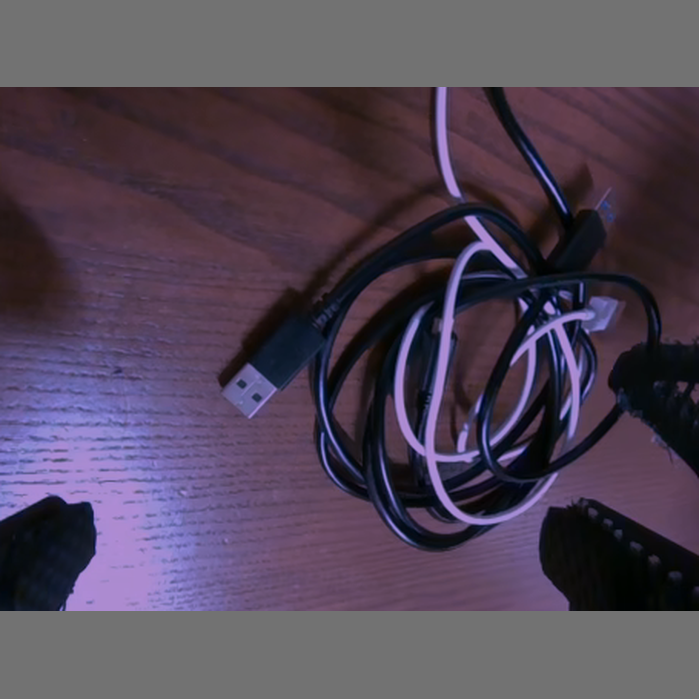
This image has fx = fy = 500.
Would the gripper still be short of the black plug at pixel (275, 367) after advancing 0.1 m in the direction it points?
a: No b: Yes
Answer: a
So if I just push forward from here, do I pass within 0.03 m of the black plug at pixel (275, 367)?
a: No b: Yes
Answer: b
